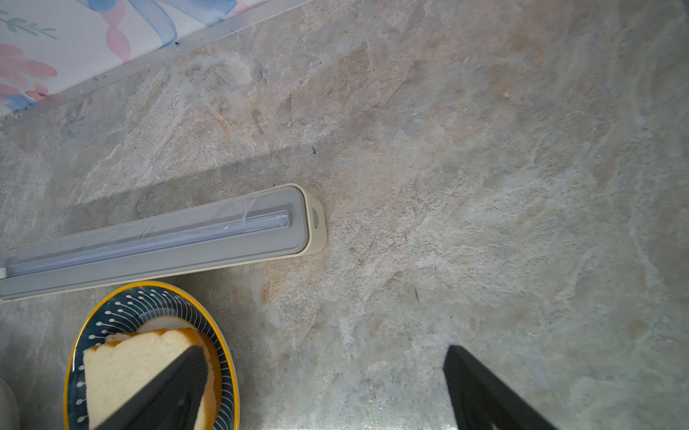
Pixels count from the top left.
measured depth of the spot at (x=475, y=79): 241 mm.
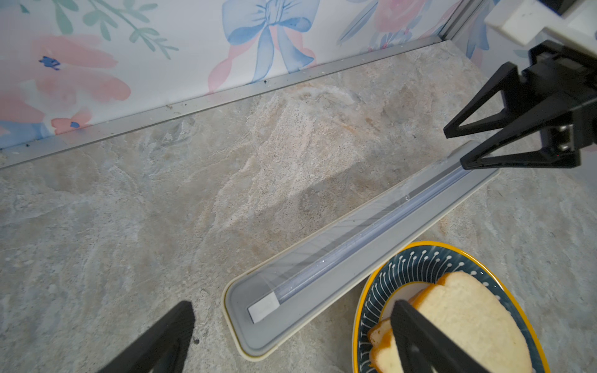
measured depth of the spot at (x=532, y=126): 175 mm.
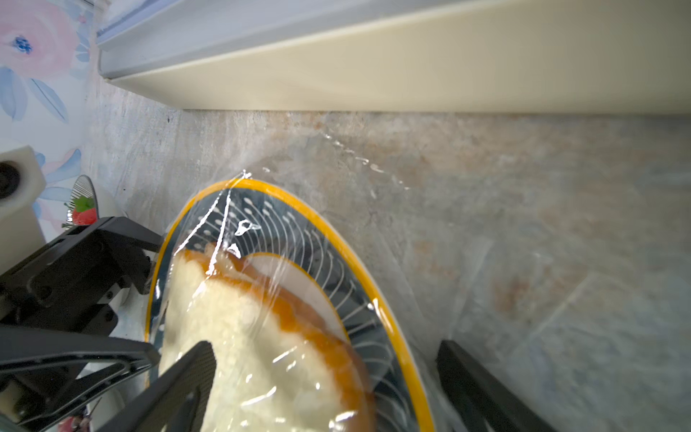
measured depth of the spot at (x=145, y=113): 295 mm.
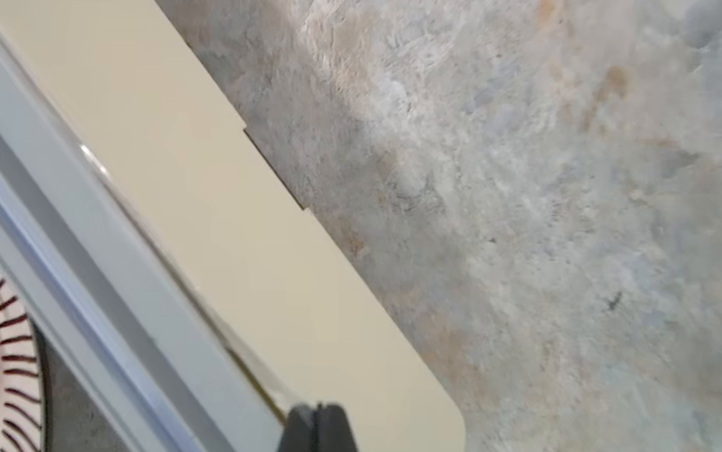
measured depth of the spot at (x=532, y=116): 212 mm.
